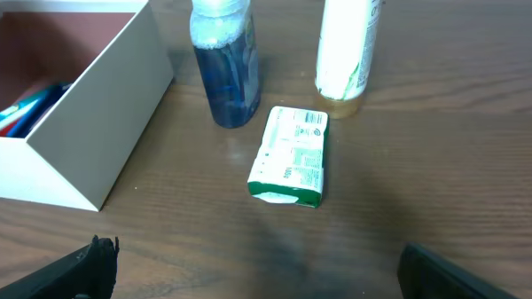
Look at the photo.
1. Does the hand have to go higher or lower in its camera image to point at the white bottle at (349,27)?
up
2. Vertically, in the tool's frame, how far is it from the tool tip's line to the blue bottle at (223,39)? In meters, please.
0.063 m up
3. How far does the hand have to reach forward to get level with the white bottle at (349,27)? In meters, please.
about 0.169 m
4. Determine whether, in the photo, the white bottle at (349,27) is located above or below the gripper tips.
above
